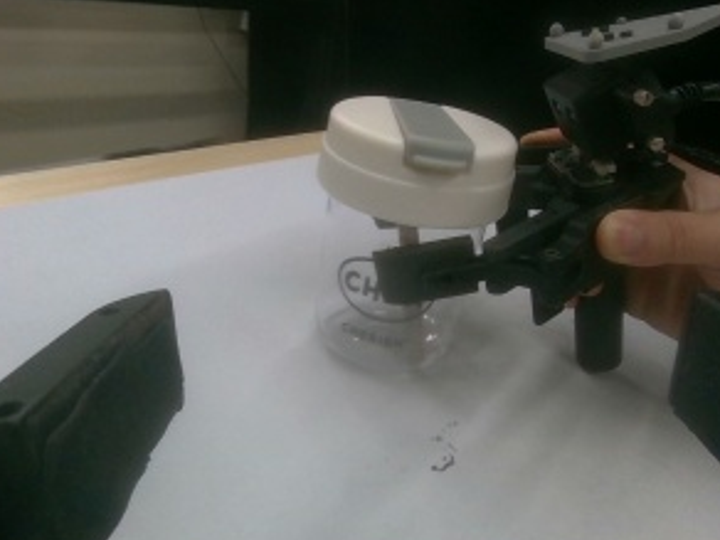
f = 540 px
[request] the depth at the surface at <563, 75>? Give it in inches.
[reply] About 9 inches.
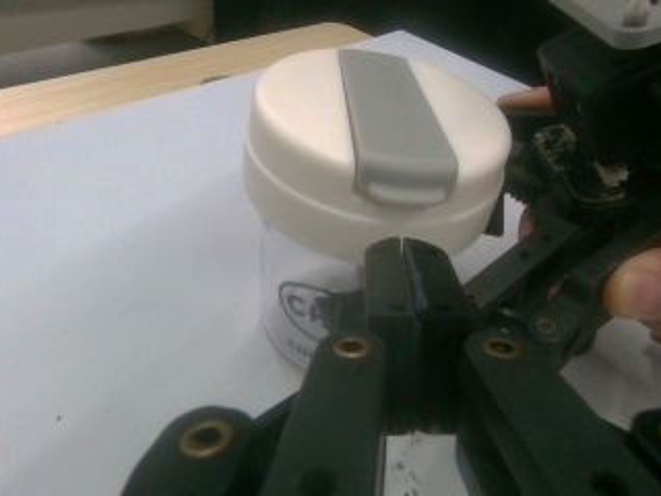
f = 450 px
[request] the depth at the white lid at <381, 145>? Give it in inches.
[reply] About 5 inches.
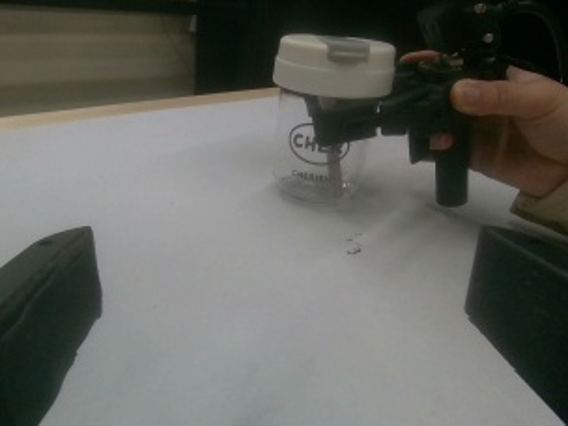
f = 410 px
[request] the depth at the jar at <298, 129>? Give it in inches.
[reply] About 11 inches.
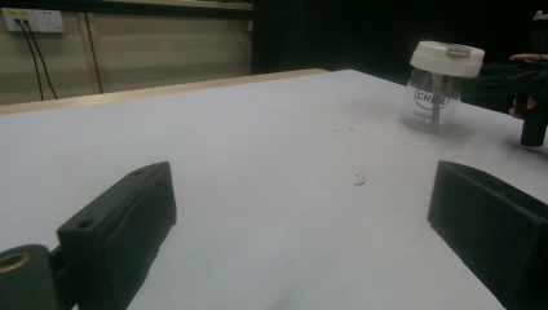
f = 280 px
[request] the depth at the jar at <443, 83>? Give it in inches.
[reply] About 14 inches.
